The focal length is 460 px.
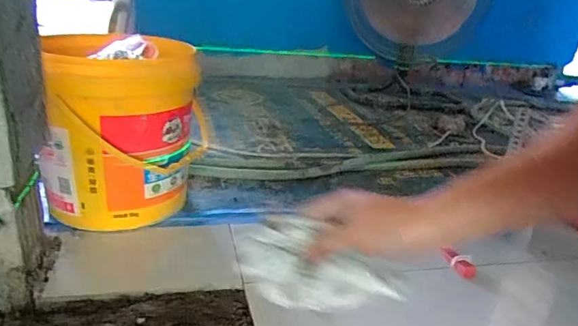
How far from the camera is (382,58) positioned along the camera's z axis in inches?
58.15

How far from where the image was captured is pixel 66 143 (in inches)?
22.84

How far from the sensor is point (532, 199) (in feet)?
1.347

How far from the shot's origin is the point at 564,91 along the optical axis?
1963mm

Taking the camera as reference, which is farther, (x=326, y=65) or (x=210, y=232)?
(x=326, y=65)

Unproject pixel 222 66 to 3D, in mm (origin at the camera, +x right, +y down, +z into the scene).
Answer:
(-223, -324, 1535)

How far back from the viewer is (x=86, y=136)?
0.570m

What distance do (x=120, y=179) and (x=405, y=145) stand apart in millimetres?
748

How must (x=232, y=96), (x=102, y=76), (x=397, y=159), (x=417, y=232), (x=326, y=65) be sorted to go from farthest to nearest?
(x=326, y=65) → (x=232, y=96) → (x=397, y=159) → (x=102, y=76) → (x=417, y=232)

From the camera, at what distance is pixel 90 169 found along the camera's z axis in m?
0.595

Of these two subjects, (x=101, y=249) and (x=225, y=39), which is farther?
(x=225, y=39)

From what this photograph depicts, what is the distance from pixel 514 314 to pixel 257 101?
903 mm

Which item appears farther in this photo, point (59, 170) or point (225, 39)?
point (225, 39)

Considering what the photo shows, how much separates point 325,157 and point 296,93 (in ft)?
2.040

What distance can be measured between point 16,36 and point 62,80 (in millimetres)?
99

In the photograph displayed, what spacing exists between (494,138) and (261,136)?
0.708 metres

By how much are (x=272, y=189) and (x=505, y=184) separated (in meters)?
0.458

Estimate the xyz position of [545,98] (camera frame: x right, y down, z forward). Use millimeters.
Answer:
(1070, -269, 1910)

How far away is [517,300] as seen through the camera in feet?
2.304

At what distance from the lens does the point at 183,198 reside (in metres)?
0.726

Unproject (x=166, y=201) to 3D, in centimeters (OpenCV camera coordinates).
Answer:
(-18.1, 5.7, 67.5)

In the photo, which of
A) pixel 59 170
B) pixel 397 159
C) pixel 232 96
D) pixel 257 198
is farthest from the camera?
pixel 232 96

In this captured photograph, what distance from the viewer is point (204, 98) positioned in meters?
1.293
